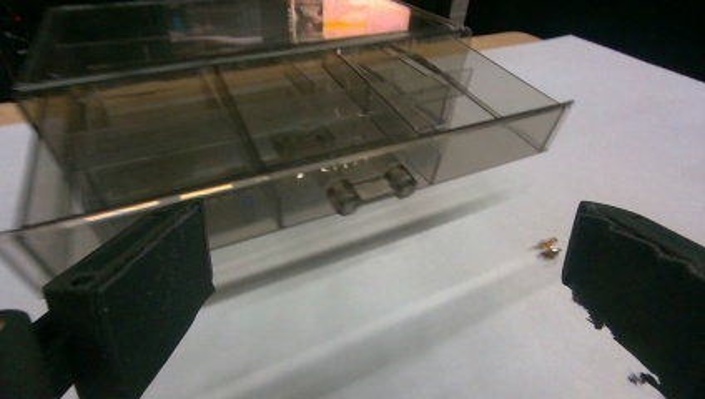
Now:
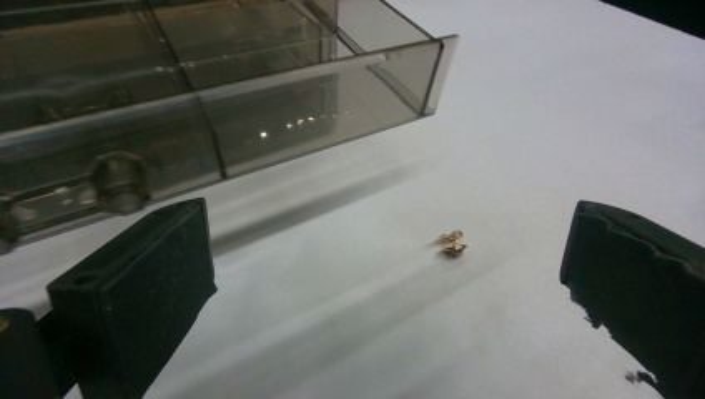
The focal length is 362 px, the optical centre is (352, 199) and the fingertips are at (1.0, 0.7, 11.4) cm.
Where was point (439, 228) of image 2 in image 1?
[535, 237]
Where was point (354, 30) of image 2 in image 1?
[483, 93]
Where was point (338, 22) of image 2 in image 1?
[467, 87]
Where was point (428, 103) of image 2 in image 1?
[545, 145]
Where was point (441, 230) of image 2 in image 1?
[540, 237]
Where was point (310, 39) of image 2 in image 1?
[435, 96]
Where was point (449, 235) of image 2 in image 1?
[547, 240]
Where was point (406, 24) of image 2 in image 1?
[533, 90]
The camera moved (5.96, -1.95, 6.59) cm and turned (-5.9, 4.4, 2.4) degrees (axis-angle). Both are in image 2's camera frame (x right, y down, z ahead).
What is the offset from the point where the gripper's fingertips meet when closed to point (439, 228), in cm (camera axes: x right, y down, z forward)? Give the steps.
Match in image 1: (535, 237)
Lens distortion: small
Without the rotation = (535, 237) rotated by (5.9, -4.4, -2.4) degrees = (501, 192)
Shift in x = 501 - 439 = 62 px
Pixels from centre = 501 - 352 = 149 px
Depth = (focal length * move right - pixels from centre * move ahead) / shift = (362 * 5.96 - 149 * 6.59) / 62 = (2157.52 - 981.91) / 62 = 1175.61 / 62 = 19.0 cm
Right of the camera = (x - centre x) * depth / focal length = (439 - 352) * 19.0 / 362 = 4.6 cm
Down from the camera = (y - centre y) * depth / focal length = (228 - 199) * 19.0 / 362 = 1.5 cm
Offset = (right, down, depth) - fingertips = (4.6, 1.5, 19.0) - (1.0, 0.7, 11.4) = (3.6, 0.8, 7.6) cm
Is that point where the fingertips would close? no
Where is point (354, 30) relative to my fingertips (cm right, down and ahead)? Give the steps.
Match in image 1: (483, 93)
Lens distortion: small
Without the rotation = (483, 93) rotated by (5.9, -4.4, -2.4) degrees = (451, 49)
Shift in x = 451 - 354 = 97 px
Pixels from centre = 451 - 352 = 99 px
Depth = (focal length * move right - pixels from centre * move ahead) / shift = (362 * 5.96 - 99 * 6.59) / 97 = (2157.52 - 652.41) / 97 = 1505.11 / 97 = 15.5 cm
Right of the camera = (x - centre x) * depth / focal length = (354 - 352) * 15.5 / 362 = 0.1 cm
Down from the camera = (y - centre y) * depth / focal length = (30 - 199) * 15.5 / 362 = -7.2 cm
Offset = (right, down, depth) - fingertips = (0.1, -7.2, 15.5) - (1.0, 0.7, 11.4) = (-0.9, -7.9, 4.1) cm
Is that point where the fingertips would close? no
